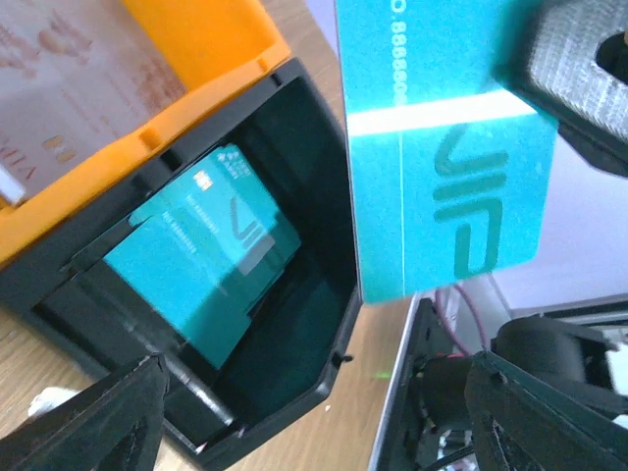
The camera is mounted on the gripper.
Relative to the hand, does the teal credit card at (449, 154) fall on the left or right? I'm going with right.
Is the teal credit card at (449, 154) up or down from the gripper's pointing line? Move up.
